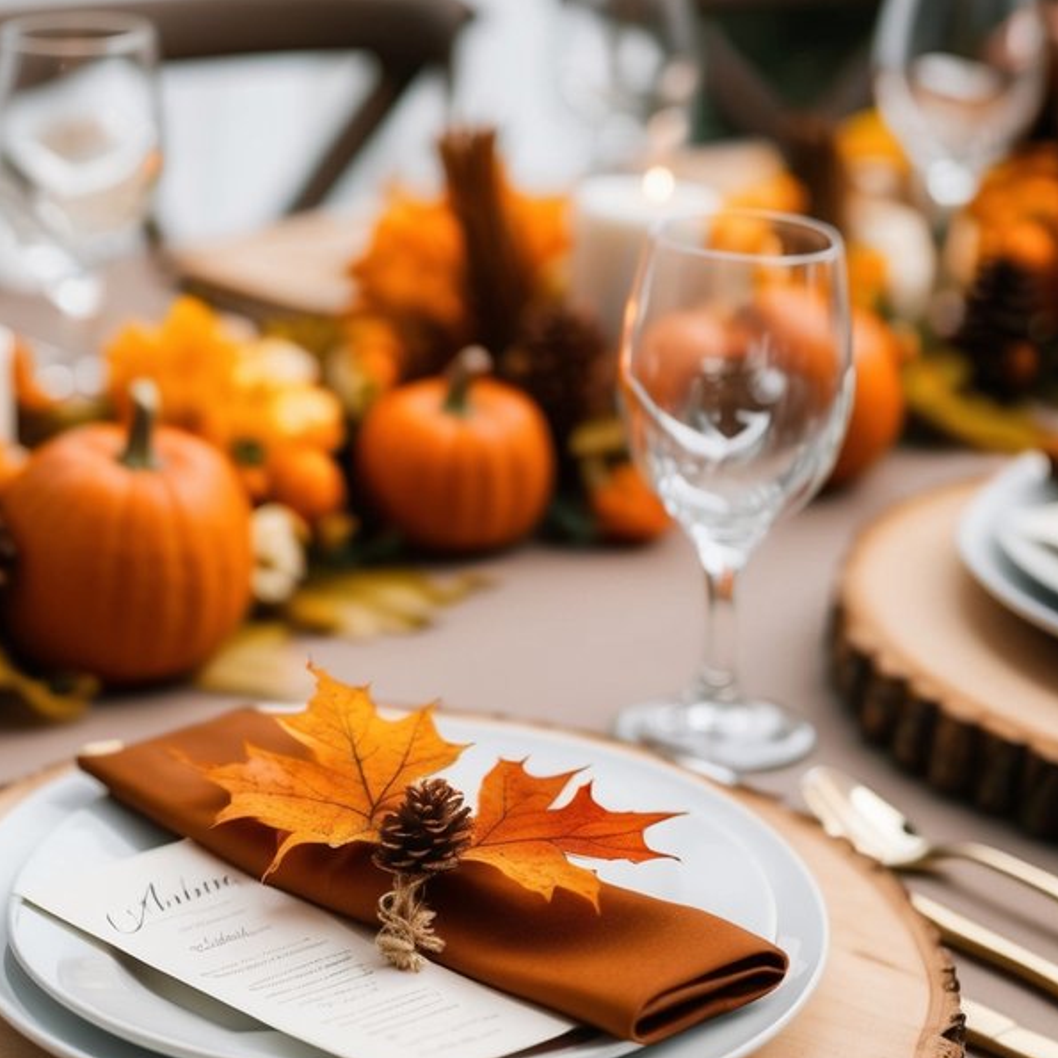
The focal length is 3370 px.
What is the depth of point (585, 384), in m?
1.637
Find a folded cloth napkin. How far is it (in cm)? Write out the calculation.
Position in the image: (475, 904)
Endpoints: (86, 754), (747, 1001)
Size in the image = sqrt((747 - 86)^2 + (1001 - 754)^2) = 706 px
Physical size: about 22.0 cm
Depth = focal length * physical size / size in the image = 3370 * 22.0 / 706 = 105.0 cm
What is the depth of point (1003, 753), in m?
1.285
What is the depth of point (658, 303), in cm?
130.6
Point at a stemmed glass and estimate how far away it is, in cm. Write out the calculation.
Position in the image: (735, 434)
Endpoints: (717, 760), (747, 219)
Size in the image = sqrt((747 - 717)^2 + (760 - 219)^2) = 542 px
Physical size: about 21.0 cm
Depth = focal length * physical size / size in the image = 3370 * 21.0 / 542 = 130.6 cm
